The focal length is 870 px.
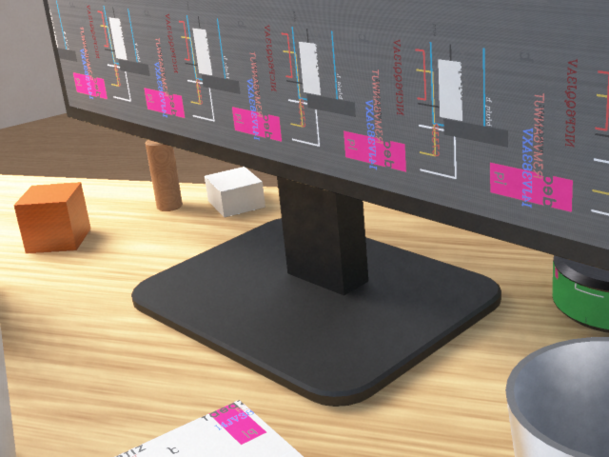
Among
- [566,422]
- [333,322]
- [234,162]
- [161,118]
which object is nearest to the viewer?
[566,422]

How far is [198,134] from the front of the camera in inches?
24.49

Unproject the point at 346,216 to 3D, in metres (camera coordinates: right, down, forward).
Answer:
(0.028, -0.008, 0.566)

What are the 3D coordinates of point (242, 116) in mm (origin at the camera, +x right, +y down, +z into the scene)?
(-41, -74, 578)

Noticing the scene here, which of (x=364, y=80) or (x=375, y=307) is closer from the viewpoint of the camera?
(x=364, y=80)

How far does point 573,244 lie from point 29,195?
464 millimetres

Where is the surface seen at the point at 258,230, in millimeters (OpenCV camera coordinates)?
(-37, 2, 694)

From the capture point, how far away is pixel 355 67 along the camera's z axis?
0.49 metres

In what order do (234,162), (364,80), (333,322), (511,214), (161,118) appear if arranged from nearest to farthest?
(511,214) → (364,80) → (333,322) → (234,162) → (161,118)

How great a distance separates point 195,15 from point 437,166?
8.19 inches

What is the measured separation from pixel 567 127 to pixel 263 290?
263 millimetres

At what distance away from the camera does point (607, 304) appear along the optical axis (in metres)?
0.52

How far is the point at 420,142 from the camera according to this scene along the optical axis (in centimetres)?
47.3

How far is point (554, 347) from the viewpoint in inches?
13.46

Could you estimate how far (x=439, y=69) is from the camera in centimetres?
44.6

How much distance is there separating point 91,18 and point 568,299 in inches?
16.05

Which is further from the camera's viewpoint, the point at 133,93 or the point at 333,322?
the point at 133,93

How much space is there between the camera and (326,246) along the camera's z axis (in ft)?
1.90

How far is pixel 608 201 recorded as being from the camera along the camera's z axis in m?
0.40

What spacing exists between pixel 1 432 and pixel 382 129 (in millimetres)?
258

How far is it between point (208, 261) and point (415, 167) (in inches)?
8.77

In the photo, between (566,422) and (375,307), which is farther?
(375,307)

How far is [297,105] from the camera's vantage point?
0.53m
